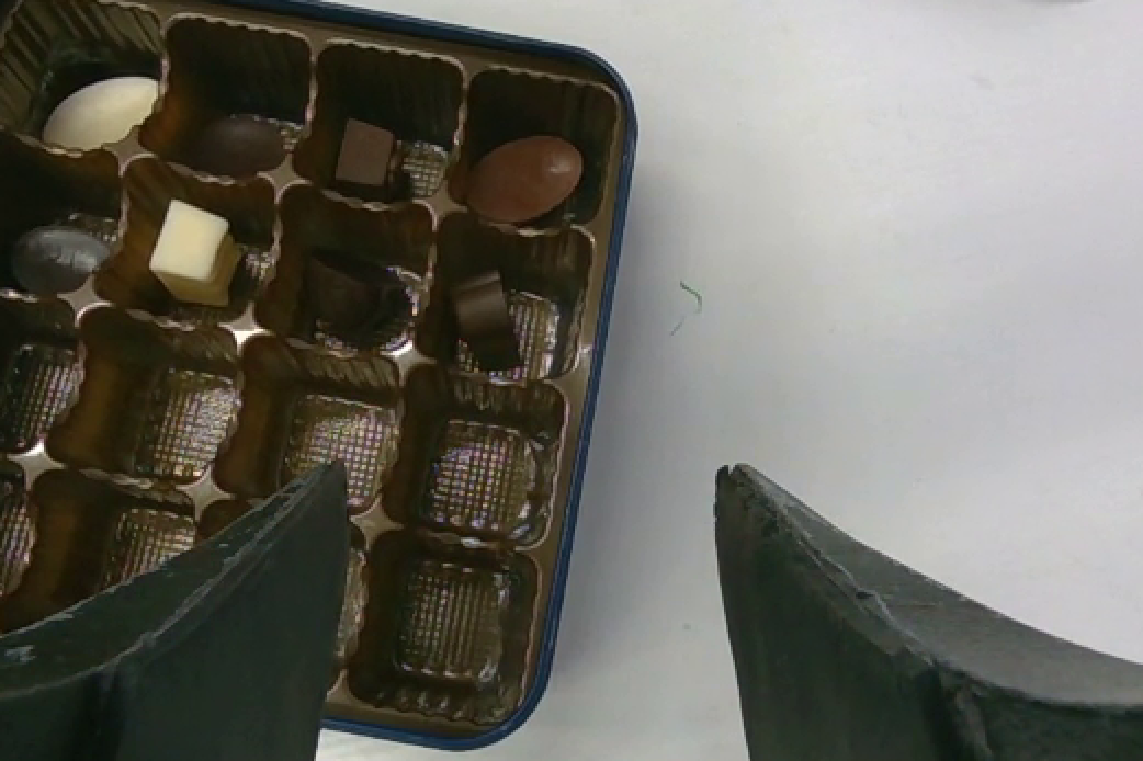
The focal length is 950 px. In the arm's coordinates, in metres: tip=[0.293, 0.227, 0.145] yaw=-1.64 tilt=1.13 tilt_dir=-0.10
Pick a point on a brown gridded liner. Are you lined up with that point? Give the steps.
Brown gridded liner: at (82, 422)
Where the gripper would land if lowered straight down: (511, 533)
Gap right in the picture ≈ -0.113 m
Gap up in the picture ≈ 0.029 m
Picture right, in the arm's axes = (cos(yaw), sin(yaw)) = (cos(-1.64), sin(-1.64)) = (-0.069, -0.998)
Picture up, in the arm's axes = (-sin(yaw), cos(yaw)) = (0.998, -0.069)
Move = gap right · picture right + gap up · picture up = -0.113 · (-0.069, -0.998) + 0.029 · (0.998, -0.069) = (0.037, 0.111) m
New position = tip + move = (0.293, 0.227) + (0.037, 0.111) = (0.330, 0.338) m
Length of the move = √(0.037² + 0.111²) = 0.117 m
Lined up (within 0.02 m)? 0.117 ≥ 0.02, so no
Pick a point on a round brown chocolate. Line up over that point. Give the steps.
Round brown chocolate: at (527, 176)
Where the gripper would land if lowered straight down: (511, 533)
Gap right in the picture ≈ 0.006 m
Gap up in the picture ≈ 0.108 m
Picture right, in the arm's axes = (cos(yaw), sin(yaw)) = (cos(-1.64), sin(-1.64)) = (-0.069, -0.998)
Picture up, in the arm's axes = (-sin(yaw), cos(yaw)) = (0.998, -0.069)
Move = gap right · picture right + gap up · picture up = 0.006 · (-0.069, -0.998) + 0.108 · (0.998, -0.069) = (0.107, -0.013) m
New position = tip + move = (0.293, 0.227) + (0.107, -0.013) = (0.400, 0.214) m
Length of the move = √(0.107² + (-0.013)²) = 0.108 m
Lined up before the move (within 0.02 m)? 0.108 ≥ 0.02, so no
